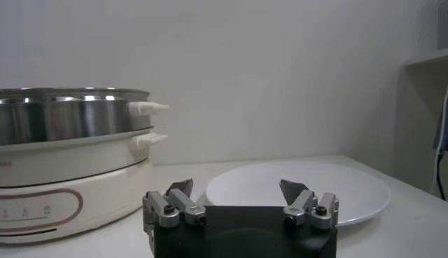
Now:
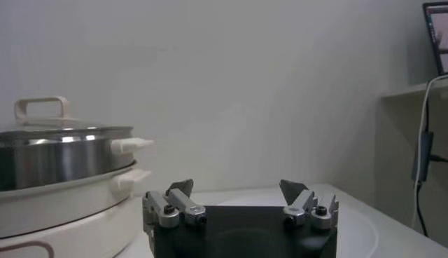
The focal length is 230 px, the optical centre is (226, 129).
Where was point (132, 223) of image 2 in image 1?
[151, 183]
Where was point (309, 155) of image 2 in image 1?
[324, 126]
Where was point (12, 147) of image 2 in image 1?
[41, 103]
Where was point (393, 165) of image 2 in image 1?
[414, 137]
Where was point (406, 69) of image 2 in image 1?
[434, 34]
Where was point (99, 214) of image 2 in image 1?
[120, 170]
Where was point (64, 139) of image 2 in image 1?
[86, 98]
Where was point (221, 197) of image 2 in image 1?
[236, 166]
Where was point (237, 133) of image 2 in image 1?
[251, 104]
